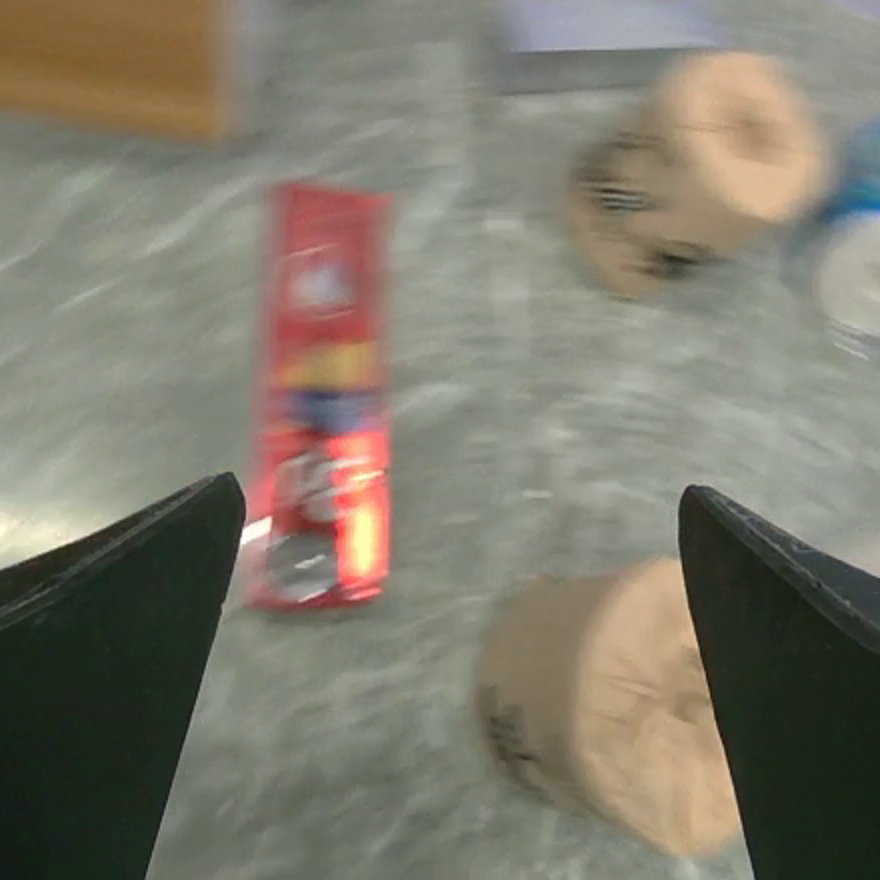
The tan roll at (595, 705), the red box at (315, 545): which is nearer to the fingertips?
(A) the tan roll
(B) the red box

A

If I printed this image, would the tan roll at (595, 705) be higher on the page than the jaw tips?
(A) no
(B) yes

A

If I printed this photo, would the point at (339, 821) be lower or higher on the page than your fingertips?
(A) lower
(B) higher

A

